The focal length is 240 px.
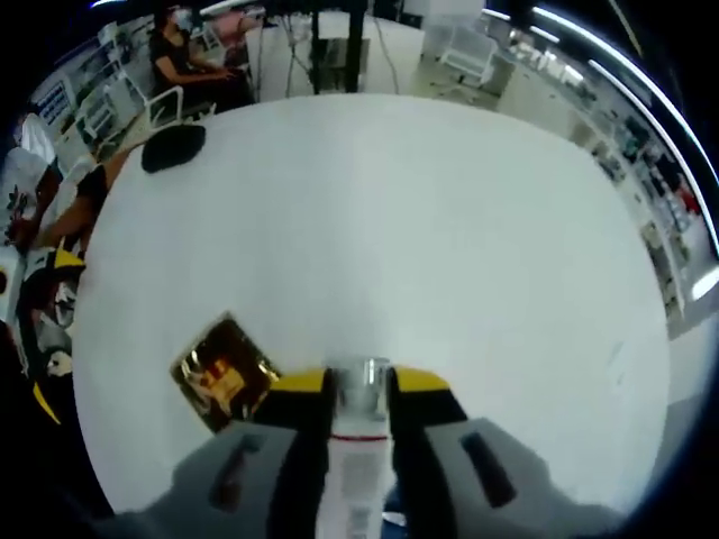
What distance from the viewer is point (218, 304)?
0.440ft

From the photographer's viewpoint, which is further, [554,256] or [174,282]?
[554,256]

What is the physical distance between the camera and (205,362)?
0.12m

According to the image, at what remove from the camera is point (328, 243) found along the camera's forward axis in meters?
0.16

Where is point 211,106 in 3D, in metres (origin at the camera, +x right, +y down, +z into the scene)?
(-0.923, -1.005, 1.010)

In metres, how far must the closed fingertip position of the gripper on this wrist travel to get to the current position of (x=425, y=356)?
0.03

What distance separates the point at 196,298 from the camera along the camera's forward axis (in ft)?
0.44

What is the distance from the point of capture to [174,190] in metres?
0.17

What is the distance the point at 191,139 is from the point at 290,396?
26.8 centimetres

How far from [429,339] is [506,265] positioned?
100 millimetres

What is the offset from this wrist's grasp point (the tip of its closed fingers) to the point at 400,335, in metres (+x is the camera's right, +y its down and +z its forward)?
(0.015, -0.012, 0.013)

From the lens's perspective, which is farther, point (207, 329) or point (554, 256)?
point (554, 256)

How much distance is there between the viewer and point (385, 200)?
187 millimetres

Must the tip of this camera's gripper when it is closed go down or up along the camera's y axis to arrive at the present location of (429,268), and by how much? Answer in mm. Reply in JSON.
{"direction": "up", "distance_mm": 53}

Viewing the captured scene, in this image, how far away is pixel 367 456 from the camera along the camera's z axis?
10.3 centimetres

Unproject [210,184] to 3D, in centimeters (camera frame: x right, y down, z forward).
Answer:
(-13.7, -7.5, 17.8)

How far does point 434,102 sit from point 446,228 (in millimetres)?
268

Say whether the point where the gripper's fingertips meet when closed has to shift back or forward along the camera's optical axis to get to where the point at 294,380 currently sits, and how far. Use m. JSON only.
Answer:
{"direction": "back", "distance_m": 0.034}

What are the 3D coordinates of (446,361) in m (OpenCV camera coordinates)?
(0.056, 0.061, 0.135)

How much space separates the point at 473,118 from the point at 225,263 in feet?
1.32

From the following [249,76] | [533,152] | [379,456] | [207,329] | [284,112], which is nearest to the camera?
[379,456]

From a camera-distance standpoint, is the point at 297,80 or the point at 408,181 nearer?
the point at 408,181

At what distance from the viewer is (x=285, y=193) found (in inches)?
7.07

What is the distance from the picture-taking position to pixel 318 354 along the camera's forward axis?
0.13 metres

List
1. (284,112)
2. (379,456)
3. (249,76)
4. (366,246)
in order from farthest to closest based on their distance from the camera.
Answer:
(249,76) > (284,112) > (366,246) > (379,456)
